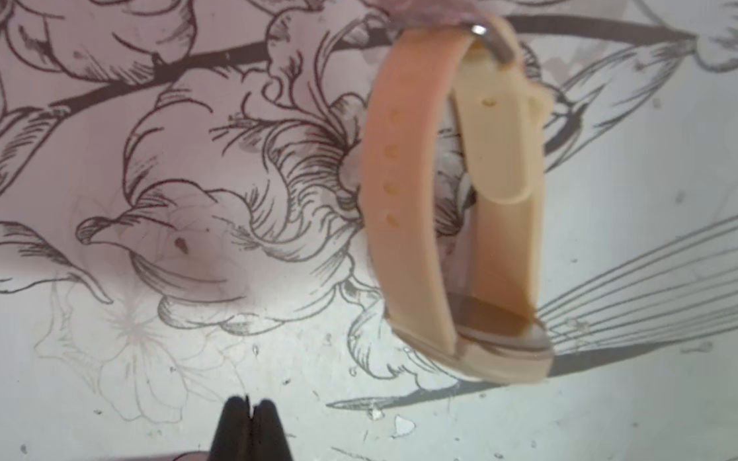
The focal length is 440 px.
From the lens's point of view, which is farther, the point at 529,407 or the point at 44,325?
the point at 529,407

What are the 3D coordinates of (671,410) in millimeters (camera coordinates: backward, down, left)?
(-169, 48, -86)

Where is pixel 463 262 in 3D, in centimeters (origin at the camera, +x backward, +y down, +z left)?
(-12.7, 0.7, -2.2)

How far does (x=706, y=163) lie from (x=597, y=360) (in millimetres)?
57

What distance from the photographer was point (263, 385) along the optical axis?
12.3 centimetres

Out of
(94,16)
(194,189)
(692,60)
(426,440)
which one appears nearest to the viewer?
(94,16)

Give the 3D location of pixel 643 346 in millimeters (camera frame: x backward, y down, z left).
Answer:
(-155, 29, -73)

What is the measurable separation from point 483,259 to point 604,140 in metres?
0.040

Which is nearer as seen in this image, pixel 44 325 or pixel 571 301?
pixel 44 325

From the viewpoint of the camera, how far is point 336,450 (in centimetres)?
14.0

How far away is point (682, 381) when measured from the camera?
165 millimetres

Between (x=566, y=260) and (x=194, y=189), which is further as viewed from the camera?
(x=566, y=260)

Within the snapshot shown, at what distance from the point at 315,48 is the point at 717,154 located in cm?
10.5

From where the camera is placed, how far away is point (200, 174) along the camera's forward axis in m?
0.096

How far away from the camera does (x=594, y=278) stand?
140 millimetres

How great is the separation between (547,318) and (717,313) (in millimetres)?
50

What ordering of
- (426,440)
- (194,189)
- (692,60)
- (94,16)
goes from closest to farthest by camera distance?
1. (94,16)
2. (194,189)
3. (692,60)
4. (426,440)

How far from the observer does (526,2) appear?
4.11 inches

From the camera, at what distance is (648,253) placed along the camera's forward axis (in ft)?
0.466

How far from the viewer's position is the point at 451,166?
0.376ft

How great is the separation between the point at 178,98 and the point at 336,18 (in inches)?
1.49

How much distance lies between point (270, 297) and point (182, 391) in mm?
35

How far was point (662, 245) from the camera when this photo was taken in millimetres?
142
